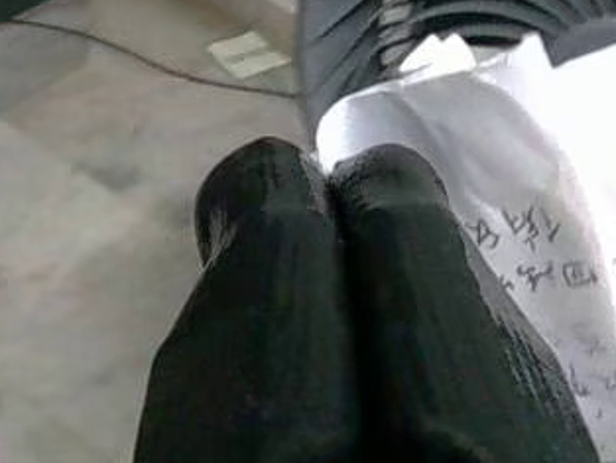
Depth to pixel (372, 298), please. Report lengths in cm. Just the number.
6.9

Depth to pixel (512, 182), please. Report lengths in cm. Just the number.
10.1

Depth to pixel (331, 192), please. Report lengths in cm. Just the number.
9.3

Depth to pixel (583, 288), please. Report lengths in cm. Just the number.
10.1

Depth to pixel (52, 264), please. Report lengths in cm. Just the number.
95.0

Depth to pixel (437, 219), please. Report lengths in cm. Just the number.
7.9

